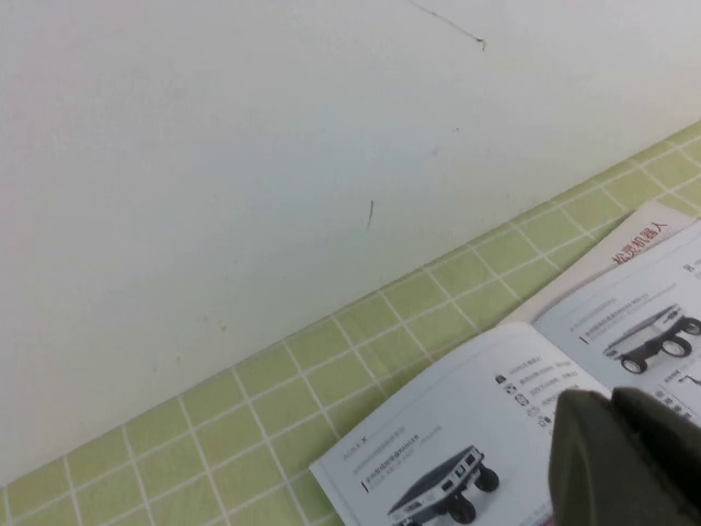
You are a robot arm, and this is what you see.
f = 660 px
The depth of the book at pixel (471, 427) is 45.5 cm.
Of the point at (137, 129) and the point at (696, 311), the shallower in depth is the point at (137, 129).
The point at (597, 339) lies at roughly 53.6 cm from the camera.
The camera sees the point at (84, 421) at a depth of 51.7 cm.
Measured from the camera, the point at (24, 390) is 46.4 cm away.
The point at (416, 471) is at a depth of 45.3 cm.
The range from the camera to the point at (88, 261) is 42.1 cm.
